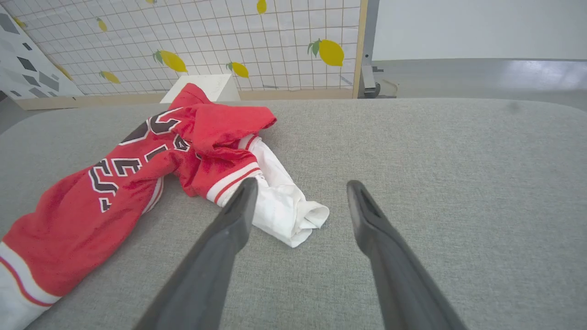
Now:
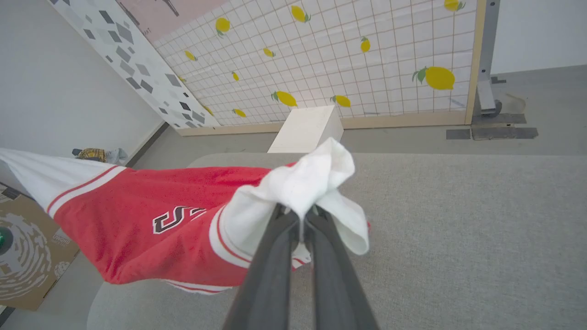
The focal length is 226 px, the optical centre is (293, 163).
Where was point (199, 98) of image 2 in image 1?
[48, 53]
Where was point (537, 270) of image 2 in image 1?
[422, 183]
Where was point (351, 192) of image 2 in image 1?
hidden
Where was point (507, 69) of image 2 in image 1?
[386, 58]
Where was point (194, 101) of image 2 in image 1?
[41, 56]
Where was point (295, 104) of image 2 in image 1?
[184, 69]
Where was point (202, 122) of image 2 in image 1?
[55, 89]
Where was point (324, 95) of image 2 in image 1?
[219, 61]
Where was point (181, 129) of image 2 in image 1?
[23, 99]
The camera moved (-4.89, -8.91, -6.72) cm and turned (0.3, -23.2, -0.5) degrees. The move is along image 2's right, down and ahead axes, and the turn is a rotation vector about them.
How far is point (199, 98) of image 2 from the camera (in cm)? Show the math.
In image 1: (48, 53)
Lens distortion: too large to triangulate
Estimated depth ≈ 125.2 cm
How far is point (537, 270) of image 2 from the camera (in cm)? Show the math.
In image 1: (422, 183)
Lens distortion: too large to triangulate
Estimated depth ≈ 22.2 cm
